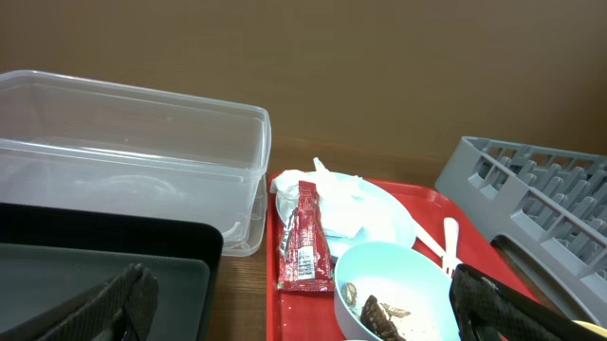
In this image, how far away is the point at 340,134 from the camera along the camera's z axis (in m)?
0.638

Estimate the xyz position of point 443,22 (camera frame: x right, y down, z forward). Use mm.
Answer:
(250, -269, 548)

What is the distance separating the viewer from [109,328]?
0.075 meters

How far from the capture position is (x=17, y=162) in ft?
0.841

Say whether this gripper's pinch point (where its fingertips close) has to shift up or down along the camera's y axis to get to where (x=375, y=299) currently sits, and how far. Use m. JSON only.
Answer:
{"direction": "down", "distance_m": 0.081}

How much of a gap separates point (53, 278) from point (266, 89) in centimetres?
42.3

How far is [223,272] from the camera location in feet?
1.000

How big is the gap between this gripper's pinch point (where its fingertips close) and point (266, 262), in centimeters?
24.3

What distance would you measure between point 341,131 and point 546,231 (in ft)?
1.238

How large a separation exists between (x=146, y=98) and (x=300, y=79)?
271 millimetres

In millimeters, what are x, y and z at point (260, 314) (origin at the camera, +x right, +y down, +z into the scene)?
(-39, 128, 275)

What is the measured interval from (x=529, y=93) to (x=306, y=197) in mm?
582

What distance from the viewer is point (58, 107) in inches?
15.77

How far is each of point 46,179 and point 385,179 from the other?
1.528ft

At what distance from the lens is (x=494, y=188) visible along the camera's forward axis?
1.489ft

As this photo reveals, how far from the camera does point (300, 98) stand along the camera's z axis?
1.935ft

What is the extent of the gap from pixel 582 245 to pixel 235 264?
0.375 m

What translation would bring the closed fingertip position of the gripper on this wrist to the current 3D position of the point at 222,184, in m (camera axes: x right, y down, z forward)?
(-0.075, -0.022, 0.189)

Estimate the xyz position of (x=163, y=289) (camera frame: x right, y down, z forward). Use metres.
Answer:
(-0.125, 0.105, 0.271)

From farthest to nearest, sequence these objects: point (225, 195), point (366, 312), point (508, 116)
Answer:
point (508, 116) → point (225, 195) → point (366, 312)

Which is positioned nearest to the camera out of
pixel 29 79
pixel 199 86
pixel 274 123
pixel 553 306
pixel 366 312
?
pixel 366 312

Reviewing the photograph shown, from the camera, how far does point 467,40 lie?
57.0 cm

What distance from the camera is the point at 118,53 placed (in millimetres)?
514

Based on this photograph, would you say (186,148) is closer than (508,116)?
Yes

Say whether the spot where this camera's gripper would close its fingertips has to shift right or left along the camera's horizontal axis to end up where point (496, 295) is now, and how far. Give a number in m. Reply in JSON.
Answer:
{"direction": "right", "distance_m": 0.047}

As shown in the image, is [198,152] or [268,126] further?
[198,152]
